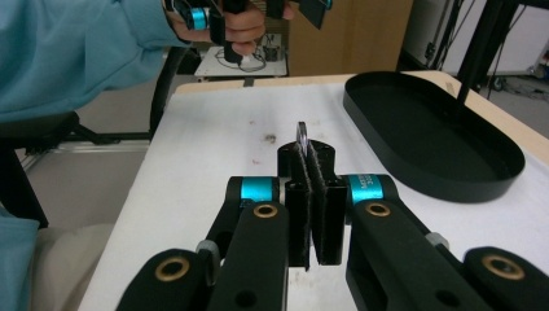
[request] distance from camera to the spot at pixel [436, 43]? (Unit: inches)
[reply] 79.2 inches
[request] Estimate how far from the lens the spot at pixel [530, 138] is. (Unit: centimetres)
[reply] 42.0 centimetres
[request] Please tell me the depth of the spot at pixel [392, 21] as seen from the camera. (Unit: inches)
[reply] 71.5 inches
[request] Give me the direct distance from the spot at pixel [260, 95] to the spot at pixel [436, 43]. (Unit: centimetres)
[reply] 204.0 centimetres
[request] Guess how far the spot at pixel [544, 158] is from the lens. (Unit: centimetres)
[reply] 37.8 centimetres
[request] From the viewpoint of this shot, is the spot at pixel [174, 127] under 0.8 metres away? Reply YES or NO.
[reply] YES
